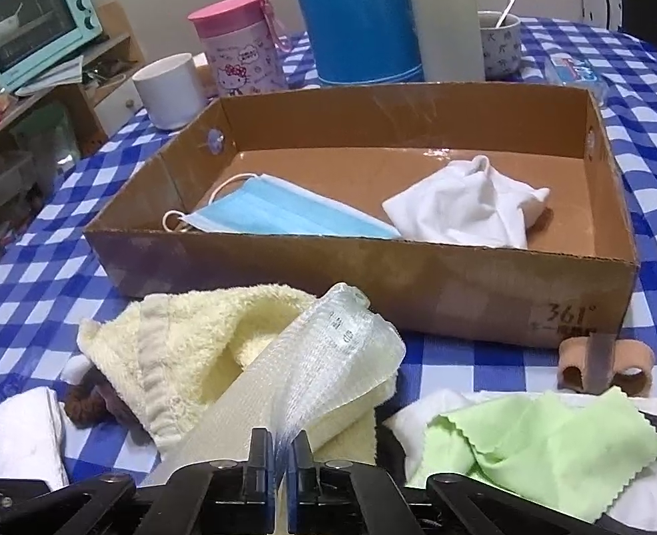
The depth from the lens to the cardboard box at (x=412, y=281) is 25cm.
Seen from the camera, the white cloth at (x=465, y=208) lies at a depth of 28cm.
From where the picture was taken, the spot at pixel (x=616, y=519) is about 17cm away.
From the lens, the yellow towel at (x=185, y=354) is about 22cm away.
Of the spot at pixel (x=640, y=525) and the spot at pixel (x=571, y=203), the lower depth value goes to the spot at pixel (x=640, y=525).
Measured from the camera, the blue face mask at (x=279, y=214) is 39cm away.
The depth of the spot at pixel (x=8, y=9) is 93cm.
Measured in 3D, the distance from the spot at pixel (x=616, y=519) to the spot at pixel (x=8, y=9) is 140cm.
